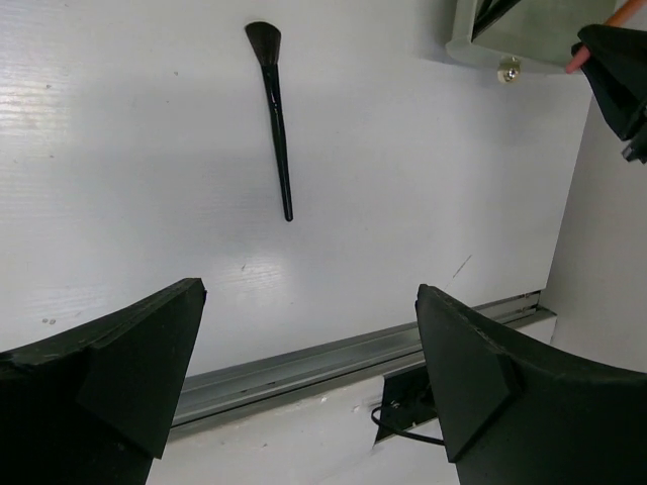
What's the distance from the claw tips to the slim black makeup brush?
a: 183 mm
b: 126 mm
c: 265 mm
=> c
